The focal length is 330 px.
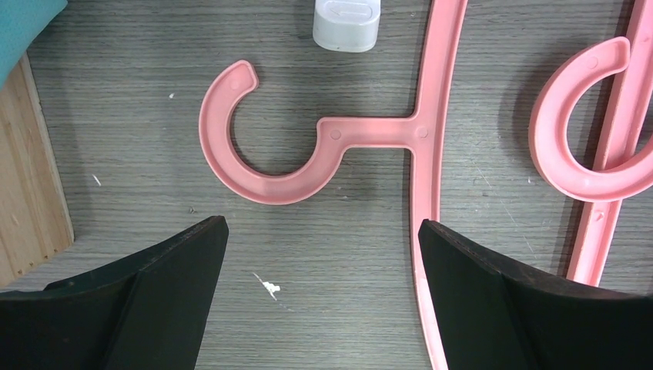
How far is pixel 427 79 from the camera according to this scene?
170mm

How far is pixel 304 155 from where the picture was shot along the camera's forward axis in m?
0.187

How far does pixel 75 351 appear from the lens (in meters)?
0.063

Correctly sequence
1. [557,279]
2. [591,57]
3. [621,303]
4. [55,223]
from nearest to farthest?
[621,303]
[557,279]
[591,57]
[55,223]

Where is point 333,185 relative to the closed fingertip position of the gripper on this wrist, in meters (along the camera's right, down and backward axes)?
(0.007, -0.019, -0.042)

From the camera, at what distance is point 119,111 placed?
18.2cm

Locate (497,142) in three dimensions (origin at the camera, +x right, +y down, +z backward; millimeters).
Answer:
(94, -25, -182)

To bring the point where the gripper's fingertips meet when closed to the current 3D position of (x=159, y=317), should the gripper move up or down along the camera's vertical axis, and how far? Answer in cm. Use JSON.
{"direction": "down", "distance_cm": 1.8}

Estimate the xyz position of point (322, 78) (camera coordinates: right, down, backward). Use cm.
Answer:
(-0.2, -5.7, -17.5)

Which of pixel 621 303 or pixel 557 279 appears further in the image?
pixel 557 279

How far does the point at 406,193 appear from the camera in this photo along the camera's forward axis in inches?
7.56

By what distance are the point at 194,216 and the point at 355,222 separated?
0.096 meters

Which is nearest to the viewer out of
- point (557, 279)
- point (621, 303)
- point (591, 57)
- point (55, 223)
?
point (621, 303)

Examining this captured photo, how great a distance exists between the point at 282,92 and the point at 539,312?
150mm

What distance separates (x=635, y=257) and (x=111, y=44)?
1.060ft

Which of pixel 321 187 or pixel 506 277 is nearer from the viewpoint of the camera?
pixel 506 277

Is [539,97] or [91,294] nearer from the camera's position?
[91,294]

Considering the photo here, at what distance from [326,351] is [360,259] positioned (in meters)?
0.074

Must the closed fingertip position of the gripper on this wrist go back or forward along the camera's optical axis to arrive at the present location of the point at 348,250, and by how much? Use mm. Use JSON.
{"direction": "forward", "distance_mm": 54}

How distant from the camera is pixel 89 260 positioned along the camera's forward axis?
210mm

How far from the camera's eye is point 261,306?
0.217 m

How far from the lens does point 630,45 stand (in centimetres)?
16.1

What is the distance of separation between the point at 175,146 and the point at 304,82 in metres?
0.081

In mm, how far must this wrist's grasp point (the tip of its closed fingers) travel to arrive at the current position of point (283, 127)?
64

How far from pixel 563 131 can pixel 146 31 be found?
0.709 ft

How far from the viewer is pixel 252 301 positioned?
0.216 m

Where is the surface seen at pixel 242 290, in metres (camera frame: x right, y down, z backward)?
(-0.054, 0.066, -0.213)
